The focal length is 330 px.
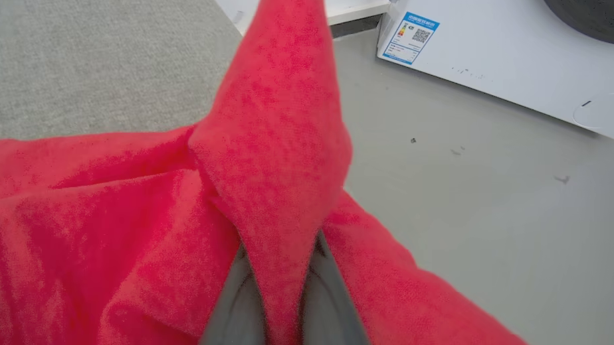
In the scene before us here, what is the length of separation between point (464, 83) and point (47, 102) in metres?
0.820

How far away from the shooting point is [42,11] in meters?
0.186

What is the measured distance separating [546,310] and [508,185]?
0.256m

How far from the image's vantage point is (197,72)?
0.199 metres

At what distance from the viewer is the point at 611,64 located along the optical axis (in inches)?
26.14

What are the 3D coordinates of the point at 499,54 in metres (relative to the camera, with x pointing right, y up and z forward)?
(0.397, 0.245, 0.712)

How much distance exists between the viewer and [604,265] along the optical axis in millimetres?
658

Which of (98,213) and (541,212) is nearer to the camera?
(98,213)

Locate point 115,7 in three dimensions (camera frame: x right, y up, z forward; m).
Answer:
(-0.127, 0.111, 0.209)

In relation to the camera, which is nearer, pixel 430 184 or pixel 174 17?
pixel 174 17

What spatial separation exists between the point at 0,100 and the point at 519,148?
0.887 m

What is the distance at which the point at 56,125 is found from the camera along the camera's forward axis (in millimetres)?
145

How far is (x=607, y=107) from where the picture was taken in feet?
2.417

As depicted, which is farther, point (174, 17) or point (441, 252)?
point (441, 252)

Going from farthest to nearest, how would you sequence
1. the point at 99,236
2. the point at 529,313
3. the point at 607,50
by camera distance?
the point at 607,50
the point at 529,313
the point at 99,236

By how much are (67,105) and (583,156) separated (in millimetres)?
1009

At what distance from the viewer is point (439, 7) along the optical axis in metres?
0.670

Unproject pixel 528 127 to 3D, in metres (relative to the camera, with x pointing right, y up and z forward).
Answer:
(0.525, 0.107, 0.813)

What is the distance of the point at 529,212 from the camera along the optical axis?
68.8 cm

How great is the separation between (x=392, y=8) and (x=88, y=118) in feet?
2.435

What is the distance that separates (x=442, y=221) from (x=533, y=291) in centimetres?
18.9

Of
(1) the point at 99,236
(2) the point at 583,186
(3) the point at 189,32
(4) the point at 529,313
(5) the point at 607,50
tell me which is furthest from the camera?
(2) the point at 583,186

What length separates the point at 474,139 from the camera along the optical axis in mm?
754
